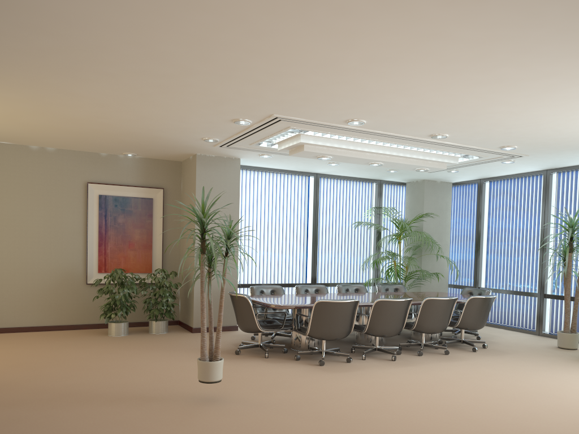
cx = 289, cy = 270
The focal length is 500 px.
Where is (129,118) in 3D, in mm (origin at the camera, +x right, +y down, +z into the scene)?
(-1981, -1875, 6161)

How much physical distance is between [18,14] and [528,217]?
8943mm

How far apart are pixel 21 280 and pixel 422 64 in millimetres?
7015

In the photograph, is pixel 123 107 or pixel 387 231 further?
pixel 387 231

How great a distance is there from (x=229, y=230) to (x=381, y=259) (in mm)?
5534

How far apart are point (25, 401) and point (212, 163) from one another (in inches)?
200

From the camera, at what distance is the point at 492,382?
5.75 metres

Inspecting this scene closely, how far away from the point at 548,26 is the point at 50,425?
4751mm

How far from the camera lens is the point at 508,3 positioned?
122 inches

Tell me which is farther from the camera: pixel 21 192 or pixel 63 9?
pixel 21 192

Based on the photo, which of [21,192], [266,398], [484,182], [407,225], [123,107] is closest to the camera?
[266,398]

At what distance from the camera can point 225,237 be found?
4.70 metres

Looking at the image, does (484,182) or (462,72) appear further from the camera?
(484,182)

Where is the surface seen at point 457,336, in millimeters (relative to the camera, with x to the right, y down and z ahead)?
(2995, 1185, 8879)

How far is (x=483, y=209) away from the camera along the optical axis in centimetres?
1041

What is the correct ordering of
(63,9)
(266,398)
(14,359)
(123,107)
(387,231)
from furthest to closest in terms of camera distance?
(387,231) → (14,359) → (123,107) → (266,398) → (63,9)

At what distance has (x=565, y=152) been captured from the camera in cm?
753

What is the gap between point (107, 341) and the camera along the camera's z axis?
762 cm

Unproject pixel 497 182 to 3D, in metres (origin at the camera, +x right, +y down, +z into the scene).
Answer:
(4.27, -1.80, 10.21)

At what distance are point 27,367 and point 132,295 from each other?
8.20 ft

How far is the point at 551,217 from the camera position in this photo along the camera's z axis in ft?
29.8

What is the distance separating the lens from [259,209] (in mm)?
9803

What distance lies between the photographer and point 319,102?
5.27 meters
